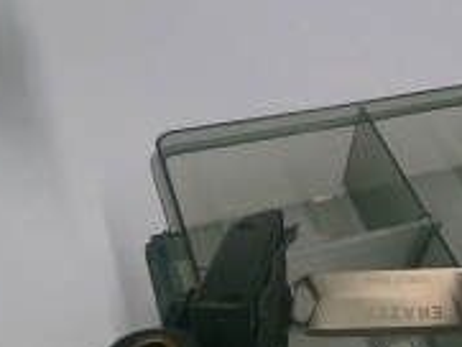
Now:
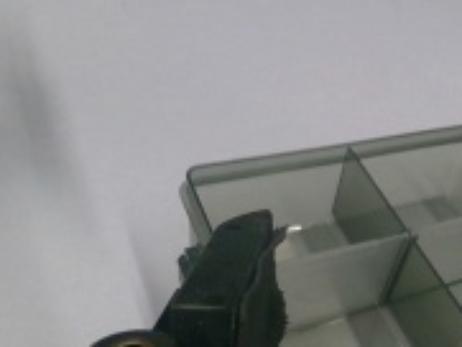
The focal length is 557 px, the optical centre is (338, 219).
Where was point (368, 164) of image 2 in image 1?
[385, 128]
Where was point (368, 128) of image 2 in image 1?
[393, 79]
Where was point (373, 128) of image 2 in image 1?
[399, 79]
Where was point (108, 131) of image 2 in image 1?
[90, 82]
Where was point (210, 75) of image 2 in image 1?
[212, 15]
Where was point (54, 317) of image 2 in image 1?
[11, 308]
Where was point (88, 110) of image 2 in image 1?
[68, 58]
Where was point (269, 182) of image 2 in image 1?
[262, 149]
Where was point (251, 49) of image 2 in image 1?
out of view
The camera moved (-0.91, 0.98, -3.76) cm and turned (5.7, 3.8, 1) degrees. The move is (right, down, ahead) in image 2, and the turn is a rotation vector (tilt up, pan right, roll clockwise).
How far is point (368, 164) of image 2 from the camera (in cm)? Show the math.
Match in image 1: (385, 128)
Lens distortion: small
Corrected for the turn = (385, 128) rotated by (-5.7, -3.8, -1) degrees = (347, 184)
Parallax in x = 347 − 368 = -21 px
Pixels from centre = 347 − 338 = 9 px
Depth = (focal length × move right − pixels from centre × move ahead) / parallax = (557 × (-0.91) − 9 × (-3.76)) / (-21) = (-506.87 − (-33.84)) / (-21) = -473.03 / (-21) = 22.5 cm
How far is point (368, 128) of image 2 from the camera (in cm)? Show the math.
Match in image 1: (393, 79)
Lens distortion: small
Corrected for the turn = (393, 79) rotated by (-5.7, -3.8, -1) degrees = (353, 137)
Parallax in x = 353 − 368 = -15 px
Pixels from centre = 353 − 338 = 15 px
Depth = (focal length × move right − pixels from centre × move ahead) / parallax = (557 × (-0.91) − 15 × (-3.76)) / (-15) = (-506.87 − (-56.4)) / (-15) = -450.47 / (-15) = 30.0 cm
